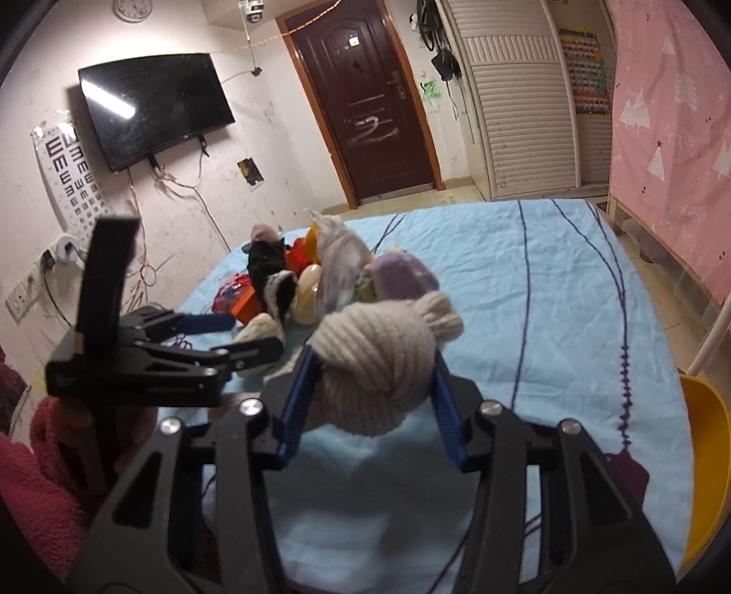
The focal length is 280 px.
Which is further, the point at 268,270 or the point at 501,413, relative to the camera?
the point at 268,270

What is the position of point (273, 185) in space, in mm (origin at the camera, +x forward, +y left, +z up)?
(1900, 713, 760)

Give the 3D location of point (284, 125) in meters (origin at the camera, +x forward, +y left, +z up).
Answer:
(2.135, 0.765, 1.456)

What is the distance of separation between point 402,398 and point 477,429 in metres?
0.034

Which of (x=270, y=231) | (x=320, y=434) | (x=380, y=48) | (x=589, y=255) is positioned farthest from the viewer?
(x=380, y=48)

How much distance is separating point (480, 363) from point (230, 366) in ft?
0.519

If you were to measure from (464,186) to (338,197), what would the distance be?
3.874 feet

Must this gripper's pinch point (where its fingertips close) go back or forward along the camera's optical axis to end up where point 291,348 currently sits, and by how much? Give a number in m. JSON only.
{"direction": "forward", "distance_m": 0.104}

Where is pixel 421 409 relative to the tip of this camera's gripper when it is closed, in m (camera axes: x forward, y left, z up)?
(0.026, -0.029, -0.036)

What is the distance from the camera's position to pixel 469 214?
12.12 inches

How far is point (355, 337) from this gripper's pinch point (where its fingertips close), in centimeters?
3.3

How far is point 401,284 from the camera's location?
0.191 metres

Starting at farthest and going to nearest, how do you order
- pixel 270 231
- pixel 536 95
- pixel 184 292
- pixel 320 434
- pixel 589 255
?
pixel 536 95 → pixel 184 292 → pixel 270 231 → pixel 589 255 → pixel 320 434

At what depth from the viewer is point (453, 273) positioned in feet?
0.815

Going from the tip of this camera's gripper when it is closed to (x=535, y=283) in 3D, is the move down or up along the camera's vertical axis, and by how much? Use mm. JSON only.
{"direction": "up", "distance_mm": 40}

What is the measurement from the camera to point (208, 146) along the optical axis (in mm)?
1249

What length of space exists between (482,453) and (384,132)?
253.6cm

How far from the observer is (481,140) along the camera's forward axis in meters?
1.555

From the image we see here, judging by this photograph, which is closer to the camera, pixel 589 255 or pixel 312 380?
pixel 312 380

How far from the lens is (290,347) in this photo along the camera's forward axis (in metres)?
0.235

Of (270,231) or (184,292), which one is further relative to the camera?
(184,292)

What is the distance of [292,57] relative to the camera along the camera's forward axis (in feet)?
5.650

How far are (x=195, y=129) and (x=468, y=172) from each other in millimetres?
2163

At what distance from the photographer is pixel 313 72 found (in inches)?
73.42

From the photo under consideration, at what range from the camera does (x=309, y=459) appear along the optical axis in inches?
5.75

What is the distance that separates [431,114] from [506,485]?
98.26 inches

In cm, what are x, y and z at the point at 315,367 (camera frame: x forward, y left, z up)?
(11.0, 2.2, -3.2)
